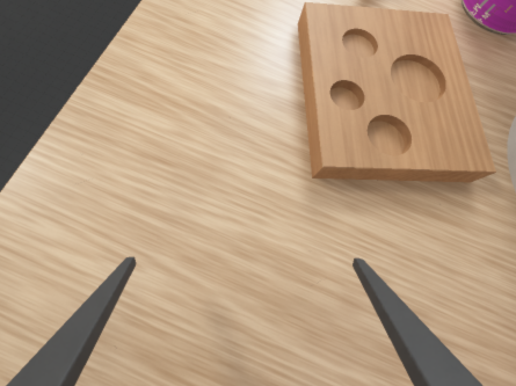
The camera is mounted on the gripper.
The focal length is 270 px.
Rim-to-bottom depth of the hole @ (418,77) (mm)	5 mm
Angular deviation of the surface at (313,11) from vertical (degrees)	90°
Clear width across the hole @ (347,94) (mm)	24 mm
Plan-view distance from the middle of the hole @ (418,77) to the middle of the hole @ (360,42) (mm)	47 mm
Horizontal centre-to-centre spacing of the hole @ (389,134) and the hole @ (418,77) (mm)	54 mm
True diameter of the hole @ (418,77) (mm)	40 mm
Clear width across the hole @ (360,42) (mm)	26 mm
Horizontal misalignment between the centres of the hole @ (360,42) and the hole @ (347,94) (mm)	47 mm
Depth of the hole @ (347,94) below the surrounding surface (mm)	7 mm
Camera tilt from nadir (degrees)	21°
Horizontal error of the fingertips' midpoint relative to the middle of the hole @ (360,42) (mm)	177 mm
